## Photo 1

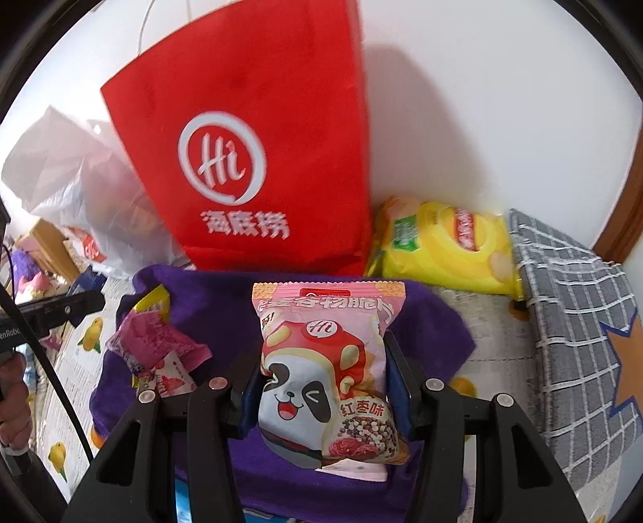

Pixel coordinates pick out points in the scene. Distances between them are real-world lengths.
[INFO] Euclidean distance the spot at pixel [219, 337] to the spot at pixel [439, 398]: 229 mm.
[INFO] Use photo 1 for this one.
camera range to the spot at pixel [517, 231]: 245 mm.
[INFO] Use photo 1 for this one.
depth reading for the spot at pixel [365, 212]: 185 mm.
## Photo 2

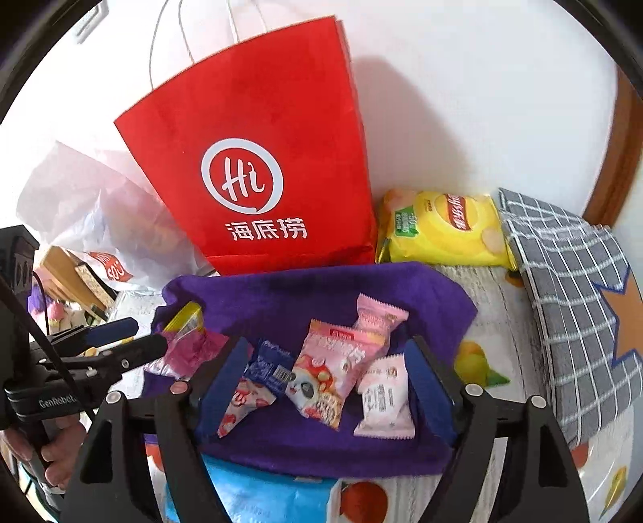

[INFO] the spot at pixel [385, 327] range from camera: 234 mm.
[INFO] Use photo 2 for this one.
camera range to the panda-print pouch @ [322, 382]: 191 mm.
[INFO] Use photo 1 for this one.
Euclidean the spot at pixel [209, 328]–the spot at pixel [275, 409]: 209 mm.
